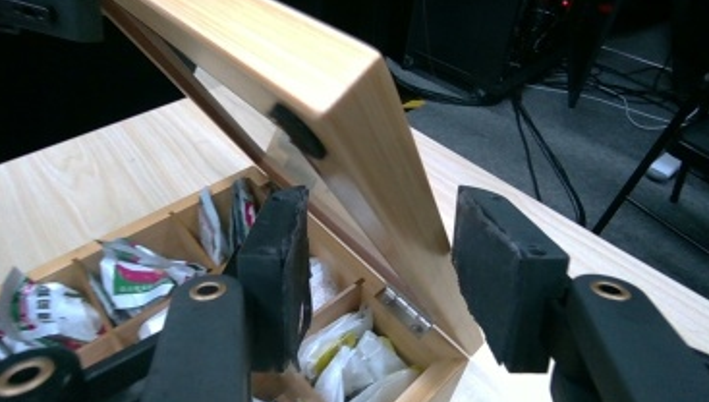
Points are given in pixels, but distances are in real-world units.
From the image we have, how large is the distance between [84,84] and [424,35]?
1.255 metres

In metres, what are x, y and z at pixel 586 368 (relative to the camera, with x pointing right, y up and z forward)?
(0.035, -0.025, 0.064)

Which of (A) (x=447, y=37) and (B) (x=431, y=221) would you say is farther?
(A) (x=447, y=37)

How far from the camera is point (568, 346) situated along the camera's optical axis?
0.220 feet

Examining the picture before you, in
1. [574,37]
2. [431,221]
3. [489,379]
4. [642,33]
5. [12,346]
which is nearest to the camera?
[431,221]

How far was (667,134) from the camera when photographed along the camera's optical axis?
99.3cm

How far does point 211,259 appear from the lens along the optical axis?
11.28 inches

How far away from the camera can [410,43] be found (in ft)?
5.730

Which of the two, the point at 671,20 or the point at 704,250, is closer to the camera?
the point at 704,250

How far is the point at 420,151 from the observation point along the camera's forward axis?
50.7 centimetres

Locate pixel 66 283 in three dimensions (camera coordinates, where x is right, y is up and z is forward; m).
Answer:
(-0.196, -0.056, 0.280)

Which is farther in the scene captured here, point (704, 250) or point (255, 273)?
point (704, 250)

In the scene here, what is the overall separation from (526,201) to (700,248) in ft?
3.482

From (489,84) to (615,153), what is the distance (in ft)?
1.745

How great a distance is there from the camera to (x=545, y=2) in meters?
1.748

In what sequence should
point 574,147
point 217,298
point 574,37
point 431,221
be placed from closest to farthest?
point 217,298 → point 431,221 → point 574,147 → point 574,37

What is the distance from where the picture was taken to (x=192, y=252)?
0.999 ft

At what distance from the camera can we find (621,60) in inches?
78.55

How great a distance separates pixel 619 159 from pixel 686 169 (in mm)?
249

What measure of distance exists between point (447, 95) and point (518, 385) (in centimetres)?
159.8

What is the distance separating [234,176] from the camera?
1.134 feet

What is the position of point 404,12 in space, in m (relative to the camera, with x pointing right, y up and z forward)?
(0.198, 0.748, 1.648)

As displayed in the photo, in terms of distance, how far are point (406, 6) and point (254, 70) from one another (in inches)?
69.21
